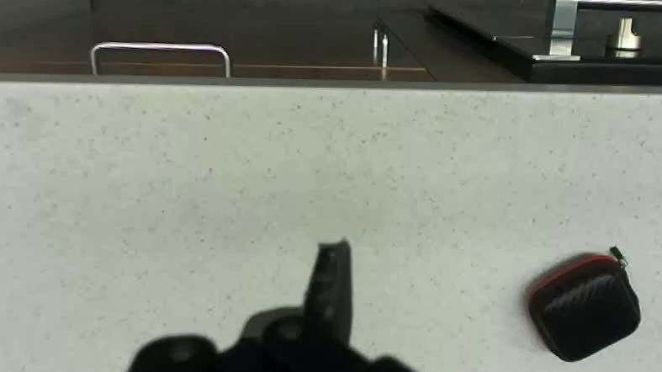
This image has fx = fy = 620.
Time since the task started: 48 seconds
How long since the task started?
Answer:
The task started 48 seconds ago.
Can you tell how far the black-and-red case located at x=585, y=307 is from the camera (millimetres)? A rough figure will do. Answer in JSON.
Answer:
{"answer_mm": 430}
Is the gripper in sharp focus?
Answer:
No, the dark gripper at the bottom looks blurry.
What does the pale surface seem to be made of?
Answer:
It looks like speckled stone or a stone-like composite.
what's the real distance point x=484, y=214 to point x=240, y=110
[millimetres] A rough figure will do. Answer in JSON.
Answer:
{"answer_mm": 183}
What's the as-the-crow-flies distance from the black-and-red case located at x=585, y=307 to the counter located at x=145, y=223 (millimetres)? A rough figure will do. Answer in JSON.
Answer:
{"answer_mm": 314}
Quick one: depth of point x=491, y=238 (millimetres)? A rough figure will do. Answer in JSON.
Answer:
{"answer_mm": 439}
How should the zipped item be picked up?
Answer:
Grip it gently across its sides so it isn't crushed.
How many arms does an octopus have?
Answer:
An octopus has eight arms.
